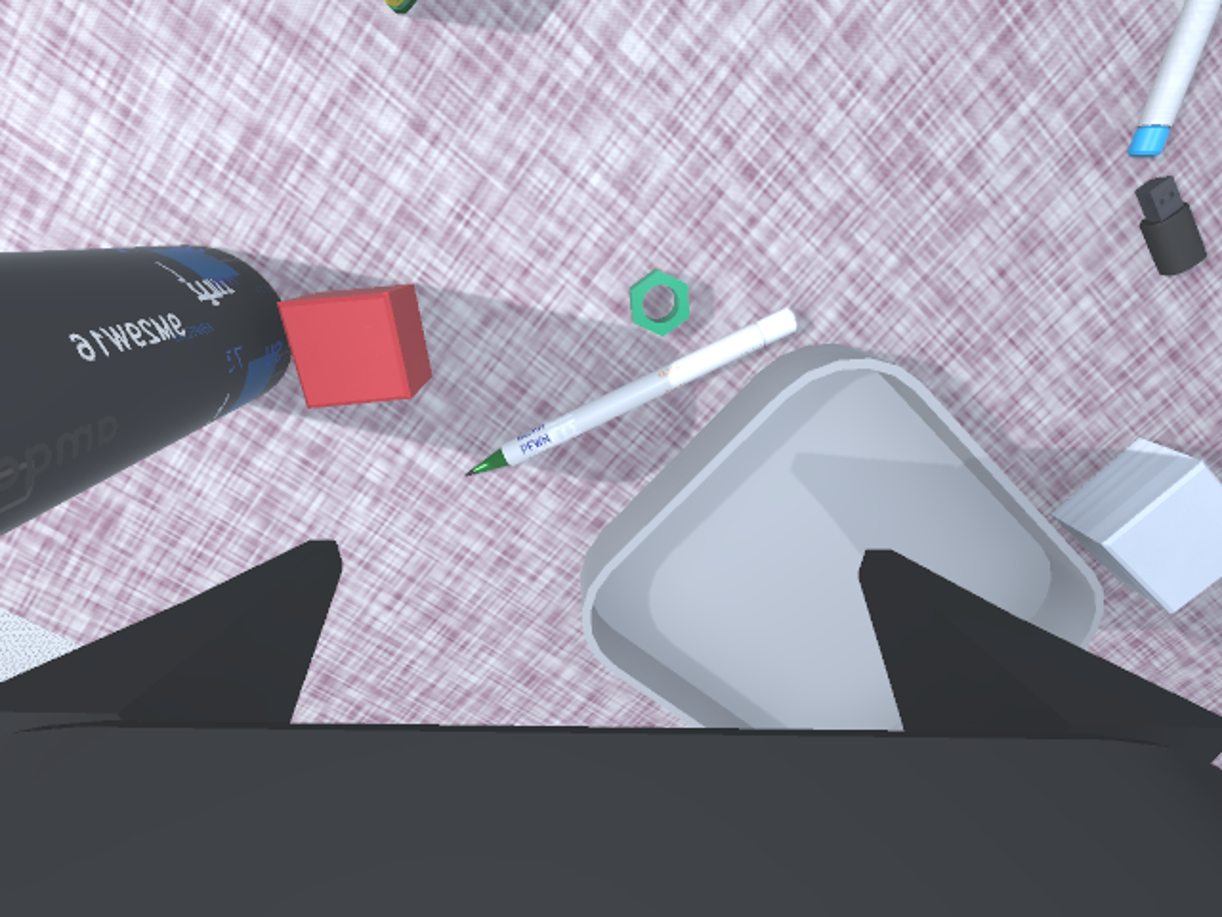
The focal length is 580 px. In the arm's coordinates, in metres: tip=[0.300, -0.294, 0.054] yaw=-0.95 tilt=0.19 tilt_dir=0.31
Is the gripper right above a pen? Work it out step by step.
Pen: at (642, 390)
Spot straight below the gripper: (586, 387)
Error right in the image ≈ 0.020 m
Error up in the image ≈ 0.002 m
Image right, in the arm's axes = (cos(yaw), sin(yaw)) = (cos(-0.95), sin(-0.95)) = (0.582, -0.813)
Image up, in the arm's axes = (-sin(yaw), cos(yaw)) = (0.813, 0.582)
Move = error right · image right + error up · image up = 0.020 · (0.582, -0.813) + 0.002 · (0.813, 0.582) = (0.013, -0.015) m
Goal = tip + move = (0.300, -0.294) + (0.013, -0.015) = (0.313, -0.309) m
Distance to move = √(0.013² + (-0.015)²) = 0.01985 m
Lined up (within 0.02 m)? 0.01985 < 0.02, so yes
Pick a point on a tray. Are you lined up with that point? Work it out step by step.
Tray: at (795, 541)
Spot straight below the gripper: (586, 387)
Error right in the image ≈ 0.087 m
Error up in the image ≈ -0.065 m
Image right, in the arm's axes = (cos(yaw), sin(yaw)) = (cos(-0.95), sin(-0.95)) = (0.582, -0.813)
Image up, in the arm's axes = (-sin(yaw), cos(yaw)) = (0.813, 0.582)
Move = error right · image right + error up · image up = 0.087 · (0.582, -0.813) + (-0.065) · (0.813, 0.582) = (-0.002, -0.109) m
Goal = tip + move = (0.300, -0.294) + (-0.002, -0.109) = (0.298, -0.403) m
Distance to move = √((-0.002)² + (-0.109)²) = 0.109 m
Lined up (within 0.02 m)? 0.109 ≥ 0.02, so no
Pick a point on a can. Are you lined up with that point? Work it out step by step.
Can: at (121, 362)
Spot straight below the gripper: (586, 387)
Error right in the image ≈ -0.102 m
Error up in the image ≈ 0.027 m
Image right, in the arm's axes = (cos(yaw), sin(yaw)) = (cos(-0.95), sin(-0.95)) = (0.582, -0.813)
Image up, in the arm's axes = (-sin(yaw), cos(yaw)) = (0.813, 0.582)
Move = error right · image right + error up · image up = -0.102 · (0.582, -0.813) + 0.027 · (0.813, 0.582) = (-0.037, 0.099) m
Goal = tip + move = (0.300, -0.294) + (-0.037, 0.099) = (0.263, -0.195) m
Distance to move = √((-0.037)² + 0.099²) = 0.106 m
Lined up (within 0.02 m)? 0.106 ≥ 0.02, so no
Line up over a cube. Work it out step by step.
Cube: at (358, 344)
Spot straight below the gripper: (586, 387)
Error right in the image ≈ -0.070 m
Error up in the image ≈ 0.021 m
Image right, in the arm's axes = (cos(yaw), sin(yaw)) = (cos(-0.95), sin(-0.95)) = (0.582, -0.813)
Image up, in the arm's axes = (-sin(yaw), cos(yaw)) = (0.813, 0.582)
Move = error right · image right + error up · image up = -0.070 · (0.582, -0.813) + 0.021 · (0.813, 0.582) = (-0.024, 0.069) m
Goal = tip + move = (0.300, -0.294) + (-0.024, 0.069) = (0.276, -0.225) m
Distance to move = √((-0.024)² + 0.069²) = 0.073 m
Already lined up (within 0.02 m)? 0.073 ≥ 0.02, so no
